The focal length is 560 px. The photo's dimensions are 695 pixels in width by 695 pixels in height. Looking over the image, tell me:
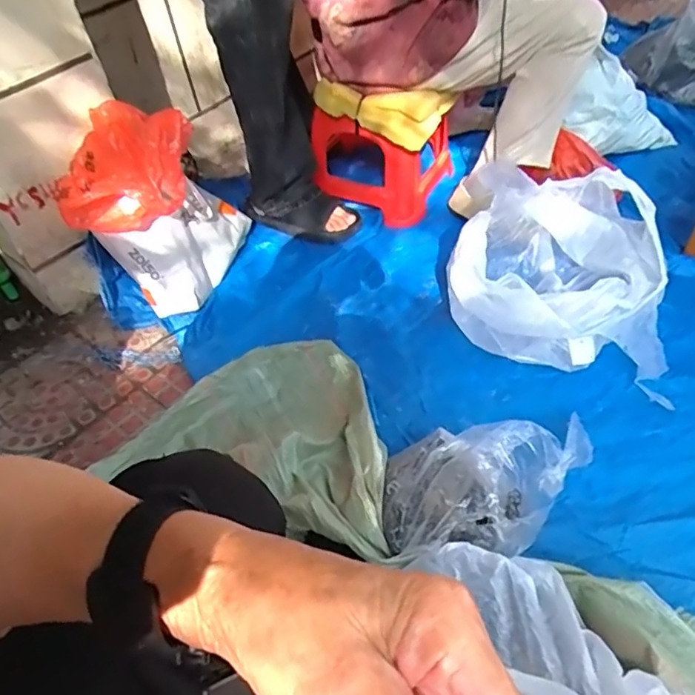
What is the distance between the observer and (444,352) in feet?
3.459

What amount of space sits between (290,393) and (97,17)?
0.896 metres

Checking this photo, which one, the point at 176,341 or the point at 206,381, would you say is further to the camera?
the point at 176,341

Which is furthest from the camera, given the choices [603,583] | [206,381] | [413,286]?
[413,286]

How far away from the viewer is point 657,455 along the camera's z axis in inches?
34.54

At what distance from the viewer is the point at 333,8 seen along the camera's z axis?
103.1 centimetres

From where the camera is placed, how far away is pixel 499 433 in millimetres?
734

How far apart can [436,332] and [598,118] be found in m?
0.684

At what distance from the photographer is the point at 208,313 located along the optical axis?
1.128 metres

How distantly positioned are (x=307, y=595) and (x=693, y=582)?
76.7 centimetres

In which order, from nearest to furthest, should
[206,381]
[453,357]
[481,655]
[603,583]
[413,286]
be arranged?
[481,655]
[603,583]
[206,381]
[453,357]
[413,286]

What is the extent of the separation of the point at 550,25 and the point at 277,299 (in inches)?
29.71

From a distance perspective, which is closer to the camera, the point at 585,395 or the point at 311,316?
the point at 585,395

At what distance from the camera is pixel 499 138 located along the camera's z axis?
118.4 cm

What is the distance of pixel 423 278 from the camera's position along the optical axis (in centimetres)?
116.9

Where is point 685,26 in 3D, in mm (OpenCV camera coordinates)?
(852, -809, 1415)

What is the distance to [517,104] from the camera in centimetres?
116.1

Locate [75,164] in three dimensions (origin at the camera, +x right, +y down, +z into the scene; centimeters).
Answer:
(-46.5, -31.3, 96.2)

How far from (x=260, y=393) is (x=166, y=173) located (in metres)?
0.408

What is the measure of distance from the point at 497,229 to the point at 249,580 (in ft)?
3.382

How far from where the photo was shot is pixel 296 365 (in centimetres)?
97.4

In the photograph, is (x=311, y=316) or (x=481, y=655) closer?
(x=481, y=655)

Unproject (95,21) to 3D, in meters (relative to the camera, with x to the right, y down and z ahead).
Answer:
(-0.524, -0.679, 1.172)
